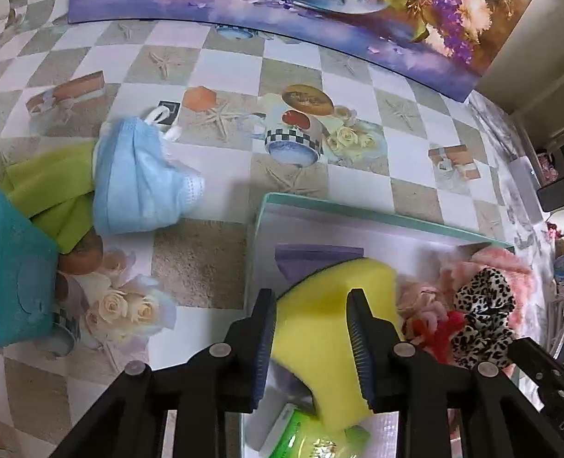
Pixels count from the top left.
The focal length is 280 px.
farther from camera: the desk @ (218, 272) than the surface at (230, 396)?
Yes
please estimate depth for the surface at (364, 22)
Somewhere near 262 mm.
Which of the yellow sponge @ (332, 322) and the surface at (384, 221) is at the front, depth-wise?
the yellow sponge @ (332, 322)
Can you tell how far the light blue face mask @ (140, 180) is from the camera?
Its depth is about 157 mm.
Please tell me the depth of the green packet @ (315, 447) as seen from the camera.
About 140 mm from the camera.
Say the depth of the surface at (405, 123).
The camera is 286 mm from the surface at (405, 123).
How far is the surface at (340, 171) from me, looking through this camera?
It's roughly 240 mm from the lens.
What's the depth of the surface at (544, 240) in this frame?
The camera is 331 mm from the surface at (544, 240).
